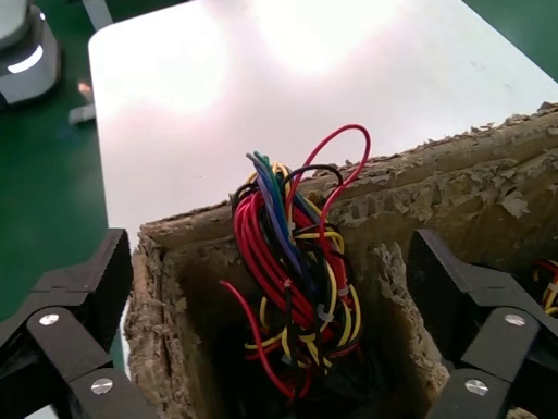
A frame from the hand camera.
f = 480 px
closer to viewer the spot at (495, 21) vs the spot at (98, 17) = spot at (98, 17)
closer to viewer the spot at (525, 254) vs the spot at (131, 123) = spot at (525, 254)
the spot at (239, 173) observed depth (cm) = 58.6
camera-to-spot at (439, 59) distance (cm) = 67.1
depth to the spot at (222, 147) (cm) = 62.0
